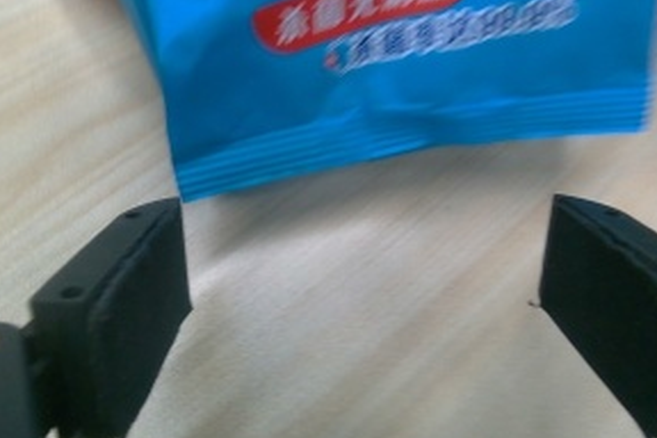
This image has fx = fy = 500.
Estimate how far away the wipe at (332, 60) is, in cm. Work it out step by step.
Actual size ~ 12.2 cm
Edge pixels: (151, 60), (651, 60)
Size in pixels = 651 - 151 = 500 px
Distance from the camera = focal length * actual size / size in pixels = 500 * 12.2 / 500 = 12.2 cm
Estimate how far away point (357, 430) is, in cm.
11.2
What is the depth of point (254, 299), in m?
0.123
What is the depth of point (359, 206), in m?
0.135
